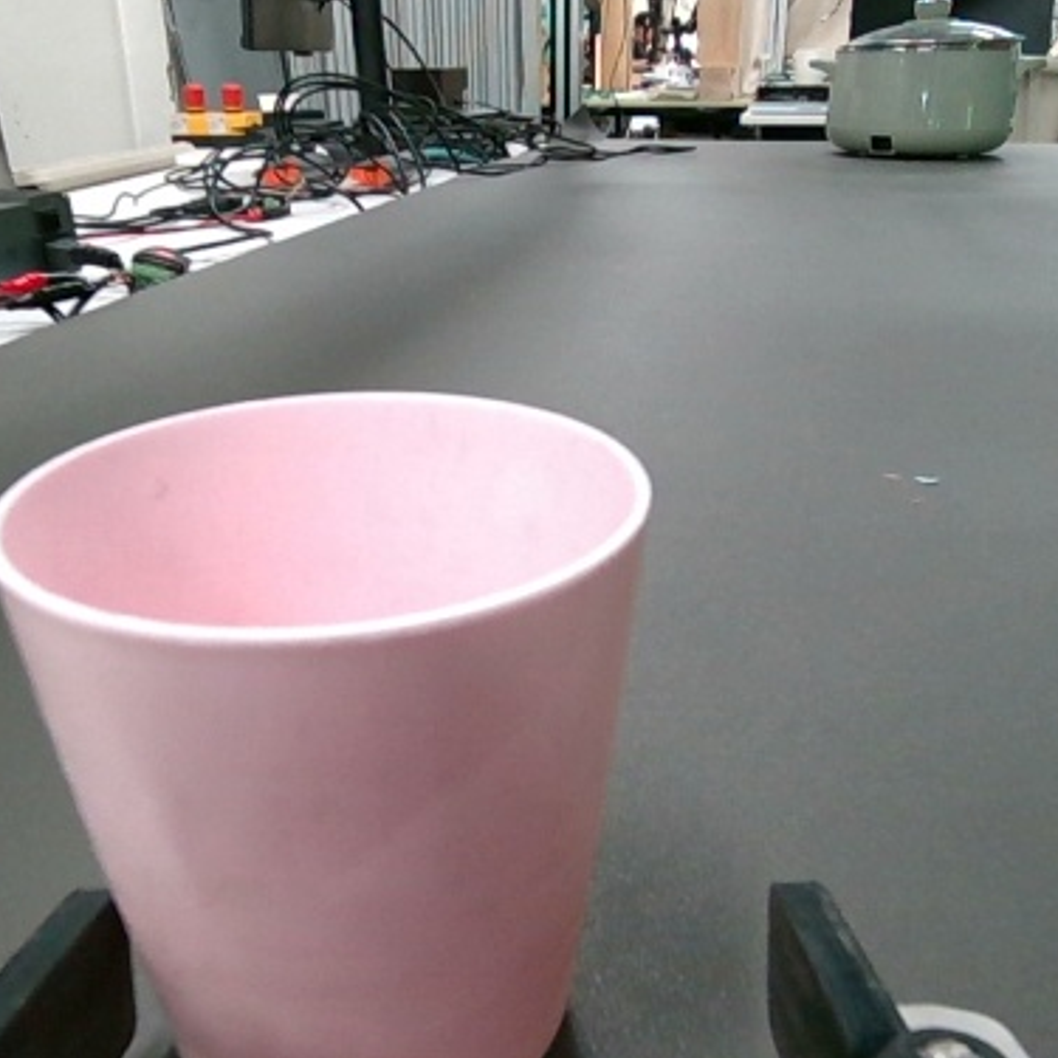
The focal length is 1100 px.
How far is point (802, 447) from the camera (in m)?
0.387
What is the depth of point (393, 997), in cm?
12.1
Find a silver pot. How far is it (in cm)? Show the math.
Position in the image: (926, 86)
Opposite edges: (833, 76), (1019, 76)
Apparent size = 1019 − 833 = 186 px
Real size ≈ 23.3 cm
Depth = focal length × real size ÷ apparent size = 1100 × 23.3 ÷ 186 = 137.8 cm
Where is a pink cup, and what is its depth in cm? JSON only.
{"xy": [368, 763], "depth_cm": 10.1}
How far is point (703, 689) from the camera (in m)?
0.240
